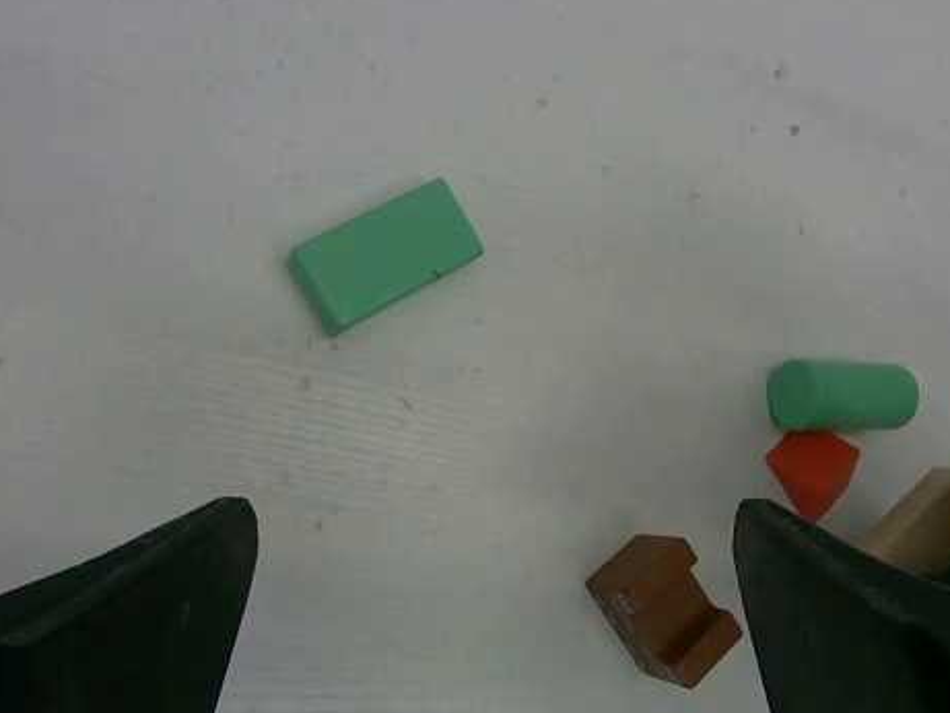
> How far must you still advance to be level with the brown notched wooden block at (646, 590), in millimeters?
60
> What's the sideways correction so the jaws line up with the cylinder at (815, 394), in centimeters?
right 12.2
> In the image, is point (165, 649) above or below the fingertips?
below
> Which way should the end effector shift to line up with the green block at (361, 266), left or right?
left
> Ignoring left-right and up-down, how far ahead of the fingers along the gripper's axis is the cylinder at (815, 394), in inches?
5.5
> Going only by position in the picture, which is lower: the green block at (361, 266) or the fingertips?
the fingertips
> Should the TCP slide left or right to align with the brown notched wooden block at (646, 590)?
right
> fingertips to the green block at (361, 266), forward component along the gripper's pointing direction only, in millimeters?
128
